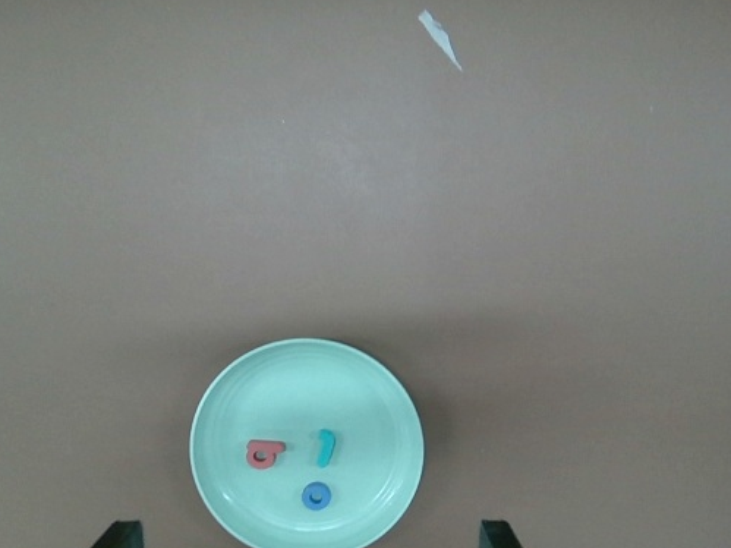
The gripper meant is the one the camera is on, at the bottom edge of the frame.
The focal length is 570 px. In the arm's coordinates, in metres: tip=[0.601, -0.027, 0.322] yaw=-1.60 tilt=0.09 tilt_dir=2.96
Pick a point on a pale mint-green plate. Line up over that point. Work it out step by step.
Pale mint-green plate: at (293, 389)
Going straight down, the gripper lands at: (342, 324)
Offset right in the picture ≈ -0.042 m
Offset up in the picture ≈ -0.055 m
Picture right, in the arm's axes = (cos(yaw), sin(yaw)) = (cos(-1.60), sin(-1.60)) = (-0.029, -1.000)
Picture up, in the arm's axes = (-sin(yaw), cos(yaw)) = (1.000, -0.029)
Move = offset right × picture right + offset up × picture up = -0.042 × (-0.029, -1.000) + (-0.055) × (1.000, -0.029) = (-0.054, 0.044) m
Goal = tip + move = (0.601, -0.027) + (-0.054, 0.044) = (0.547, 0.017) m
Length of the move = √((-0.054)² + 0.044²) = 0.070 m
Lined up before moving (within 0.02 m)? 0.070 ≥ 0.02, so no
